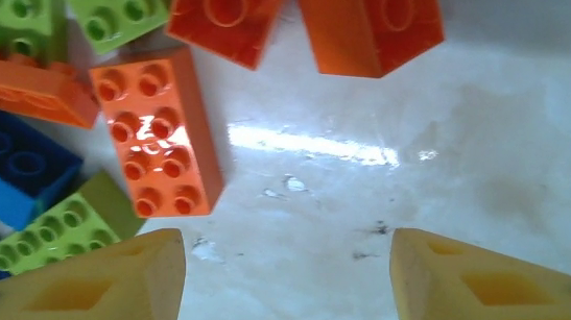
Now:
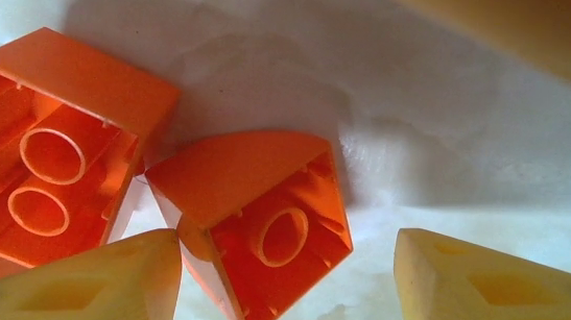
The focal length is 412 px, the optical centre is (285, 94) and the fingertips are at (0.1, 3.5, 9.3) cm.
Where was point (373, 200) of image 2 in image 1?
[455, 11]
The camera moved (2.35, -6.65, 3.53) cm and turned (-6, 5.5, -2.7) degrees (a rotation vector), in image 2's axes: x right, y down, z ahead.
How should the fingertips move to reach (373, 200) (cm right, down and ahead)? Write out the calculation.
Same point in image 1: (455, 11)
Lens distortion: small
With the camera's turn undone = (455, 11) rotated by (6, -5.5, 2.7) degrees = (419, -24)
Parallax in y = -24 - 200 = -224 px
Pixels from centre = -24 - 94 = -118 px
Depth = (focal length × move down - pixels from centre × move ahead) / parallax = (412 × (-6.65) - (-118) × 3.53) / (-224) = (-2739.8 - (-416.54)) / (-224) = -2323.26 / (-224) = 10.4 cm
Right of the camera = (x - centre x) × depth / focal length = (373 - 285) × 10.4 / 412 = 2.2 cm
Down from the camera = (y - centre y) × depth / focal length = (200 - 94) × 10.4 / 412 = 2.7 cm
Offset = (right, down, depth) - fingertips = (2.2, 2.7, 10.4) - (0.1, 3.5, 9.3) = (2.1, -0.8, 1.1) cm
Is that point where the fingertips would close? maybe
